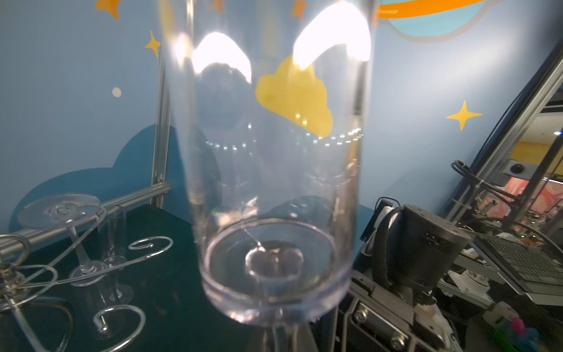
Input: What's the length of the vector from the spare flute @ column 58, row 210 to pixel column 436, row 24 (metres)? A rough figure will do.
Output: 0.84 metres
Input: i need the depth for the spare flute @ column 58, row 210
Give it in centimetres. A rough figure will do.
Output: 24 centimetres
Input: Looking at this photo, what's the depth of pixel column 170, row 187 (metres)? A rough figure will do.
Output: 0.85 metres
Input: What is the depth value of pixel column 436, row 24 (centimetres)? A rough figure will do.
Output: 50 centimetres
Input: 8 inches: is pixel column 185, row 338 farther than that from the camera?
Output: yes
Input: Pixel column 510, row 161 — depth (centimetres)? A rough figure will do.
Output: 53 centimetres
